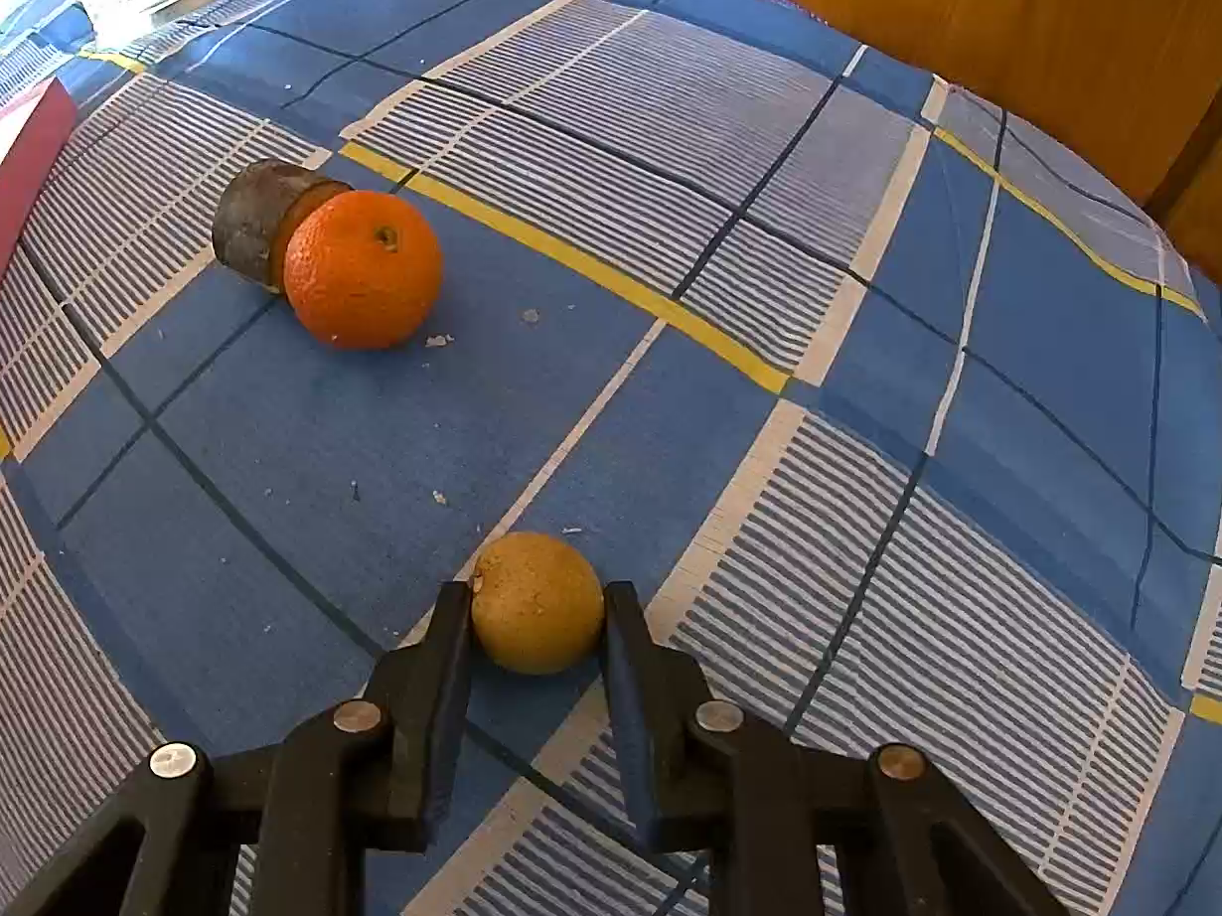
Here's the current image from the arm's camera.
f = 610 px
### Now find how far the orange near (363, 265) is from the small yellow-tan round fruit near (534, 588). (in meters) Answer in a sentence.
The vector from the small yellow-tan round fruit near (534, 588) to the orange near (363, 265) has a length of 0.079 m.

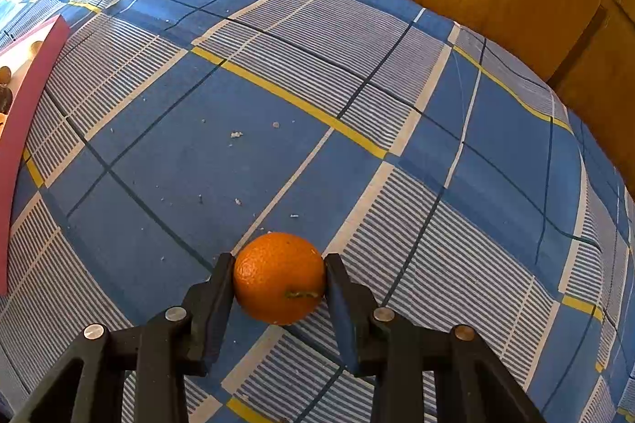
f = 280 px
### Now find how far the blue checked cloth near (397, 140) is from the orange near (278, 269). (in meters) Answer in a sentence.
The vector from the orange near (278, 269) to the blue checked cloth near (397, 140) has a length of 0.111 m.

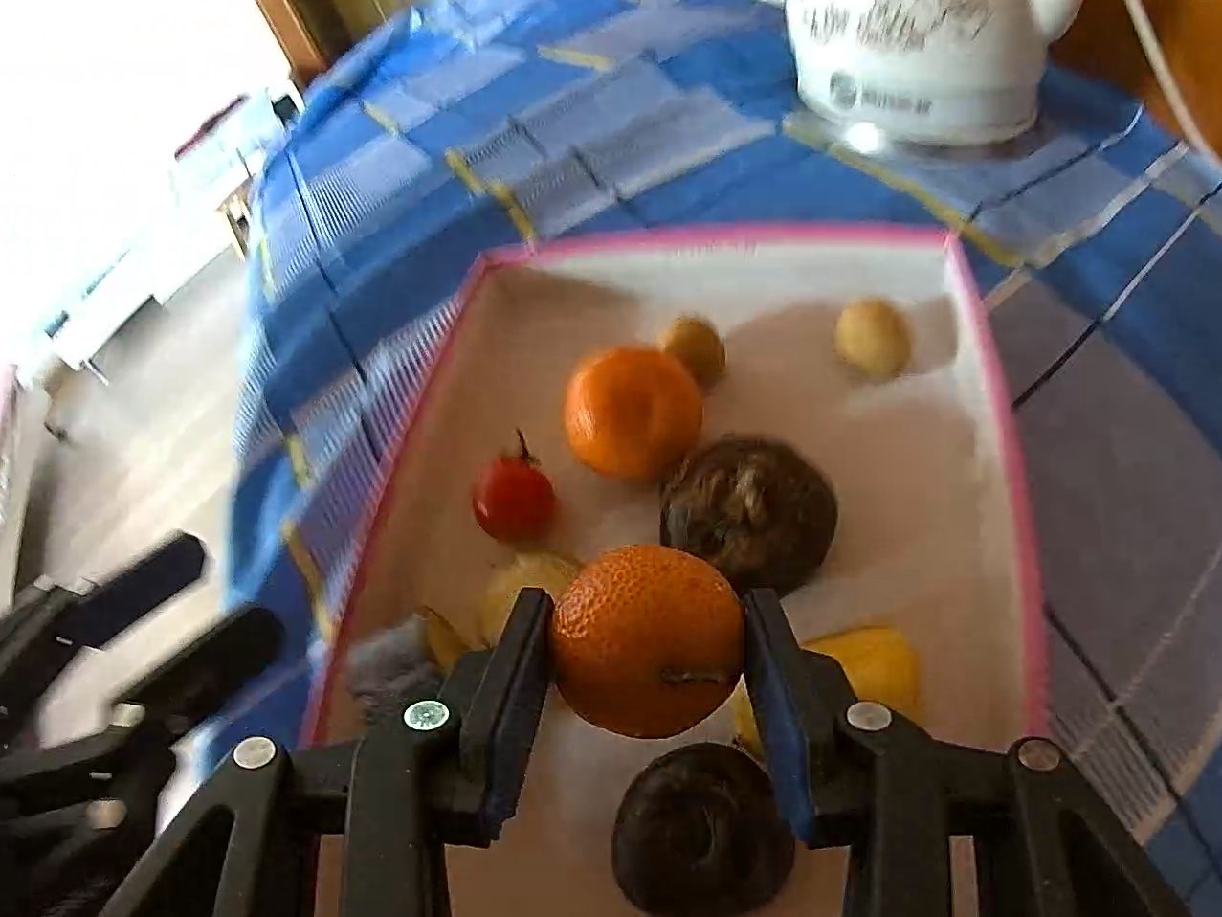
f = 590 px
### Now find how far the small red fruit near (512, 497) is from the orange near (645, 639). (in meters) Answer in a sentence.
The vector from the orange near (645, 639) to the small red fruit near (512, 497) has a length of 0.085 m.

